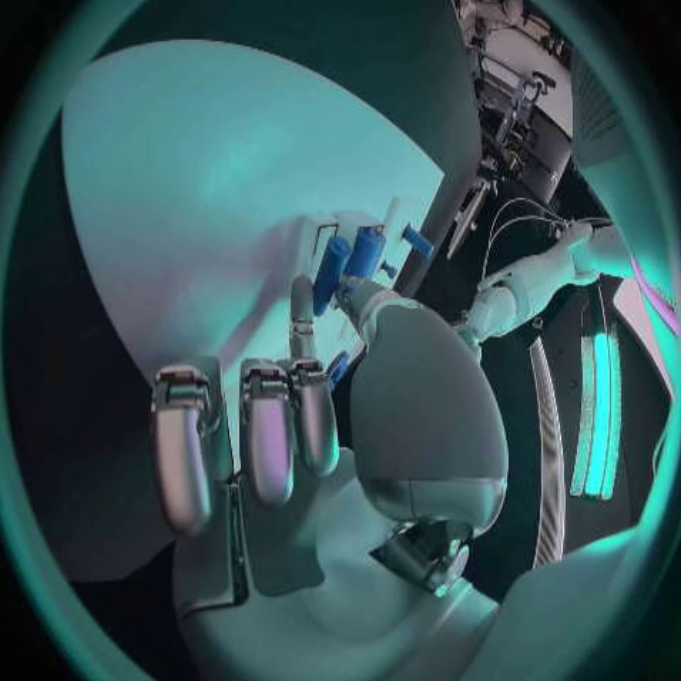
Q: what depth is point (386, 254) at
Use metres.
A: 0.230 metres
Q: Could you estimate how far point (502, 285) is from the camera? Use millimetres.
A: 346 millimetres
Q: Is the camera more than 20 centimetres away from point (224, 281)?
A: no
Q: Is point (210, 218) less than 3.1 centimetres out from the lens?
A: no
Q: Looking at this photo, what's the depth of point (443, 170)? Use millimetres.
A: 236 millimetres
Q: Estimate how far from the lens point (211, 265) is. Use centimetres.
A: 7.9 centimetres
